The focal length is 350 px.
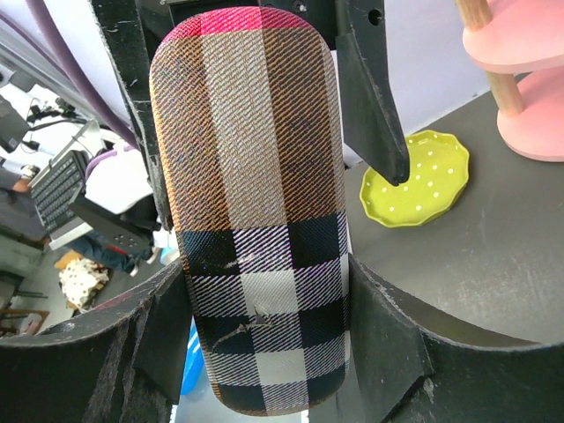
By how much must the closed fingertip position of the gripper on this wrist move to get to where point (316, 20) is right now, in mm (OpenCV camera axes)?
(22, -120, 28)

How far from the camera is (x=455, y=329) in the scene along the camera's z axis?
0.076m

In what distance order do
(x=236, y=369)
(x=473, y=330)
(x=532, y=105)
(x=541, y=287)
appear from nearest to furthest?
(x=473, y=330)
(x=236, y=369)
(x=541, y=287)
(x=532, y=105)

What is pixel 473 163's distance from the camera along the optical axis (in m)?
0.559

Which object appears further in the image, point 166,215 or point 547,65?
point 547,65

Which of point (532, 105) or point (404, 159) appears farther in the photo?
point (532, 105)

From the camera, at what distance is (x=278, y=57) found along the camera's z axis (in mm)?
102

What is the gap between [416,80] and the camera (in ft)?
2.147

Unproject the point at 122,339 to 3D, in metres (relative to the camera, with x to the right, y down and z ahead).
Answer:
(-0.033, 0.026, 0.072)

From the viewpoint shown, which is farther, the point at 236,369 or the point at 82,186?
the point at 82,186

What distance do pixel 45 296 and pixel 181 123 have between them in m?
5.058

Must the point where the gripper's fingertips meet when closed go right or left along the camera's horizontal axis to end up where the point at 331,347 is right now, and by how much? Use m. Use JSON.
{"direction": "right", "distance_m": 0.022}

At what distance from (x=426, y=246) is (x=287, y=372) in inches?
18.88

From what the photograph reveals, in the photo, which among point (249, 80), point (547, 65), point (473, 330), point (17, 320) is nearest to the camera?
point (473, 330)

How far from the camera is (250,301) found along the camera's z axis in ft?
0.380

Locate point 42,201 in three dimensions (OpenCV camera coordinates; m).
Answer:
(-0.619, -0.034, 0.884)

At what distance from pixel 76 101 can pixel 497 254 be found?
2.555ft

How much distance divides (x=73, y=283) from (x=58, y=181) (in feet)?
9.554

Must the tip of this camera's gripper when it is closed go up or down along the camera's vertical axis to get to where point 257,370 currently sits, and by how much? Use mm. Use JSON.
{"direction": "down", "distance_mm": 35}

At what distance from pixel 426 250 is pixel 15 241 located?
536.7cm

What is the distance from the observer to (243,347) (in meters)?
0.120

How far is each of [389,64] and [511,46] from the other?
0.276 m

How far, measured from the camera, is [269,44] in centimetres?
10.1

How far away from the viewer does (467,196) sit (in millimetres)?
538

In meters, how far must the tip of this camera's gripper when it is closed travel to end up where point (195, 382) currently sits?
0.704

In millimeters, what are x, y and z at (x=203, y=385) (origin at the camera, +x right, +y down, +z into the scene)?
(-165, 357, 716)

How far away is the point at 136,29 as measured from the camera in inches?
6.03
